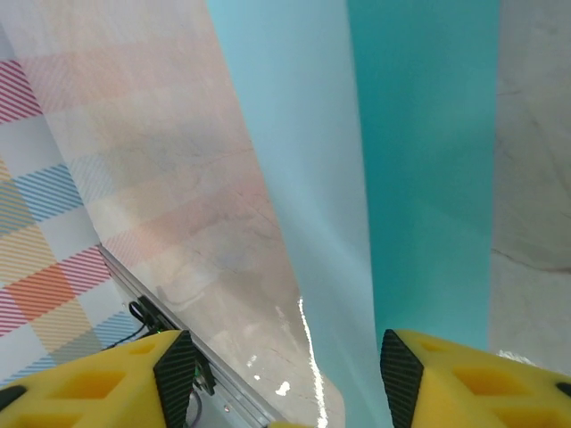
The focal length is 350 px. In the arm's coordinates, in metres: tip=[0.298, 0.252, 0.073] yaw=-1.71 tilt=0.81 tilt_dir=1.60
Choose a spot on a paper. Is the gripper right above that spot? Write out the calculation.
Paper: at (419, 160)
Where the gripper would land: (406, 245)
Gap right in the image ≈ -0.002 m
Gap up in the image ≈ 0.034 m
Image right, in the arm's axes = (cos(yaw), sin(yaw)) = (cos(-1.71), sin(-1.71)) = (-0.139, -0.990)
Image up, in the arm's axes = (-sin(yaw), cos(yaw)) = (0.990, -0.139)
Move = gap right × image right + gap up × image up = -0.002 × (-0.139, -0.990) + 0.034 × (0.990, -0.139) = (0.034, -0.003) m
Goal = tip + move = (0.298, 0.252) + (0.034, -0.003) = (0.332, 0.249) m
Length of the move = √(0.034² + (-0.003)²) = 0.034 m
Lined up (within 0.02 m)? 0.034 ≥ 0.02, so no
